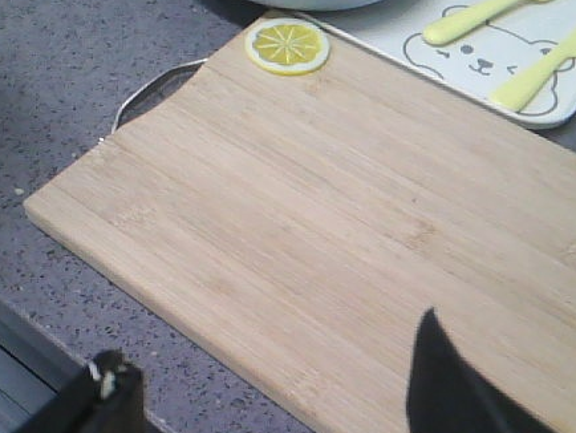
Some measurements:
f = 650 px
- camera depth of pixel x=27, y=65: 44.6 cm
- est. distance pixel x=393, y=138 to pixel x=398, y=299: 11.5 cm
- sensor-to-pixel x=146, y=222 distance: 35.6 cm
- pixel x=413, y=39-pixel x=398, y=299 closer to camera: Pixel x=398, y=299
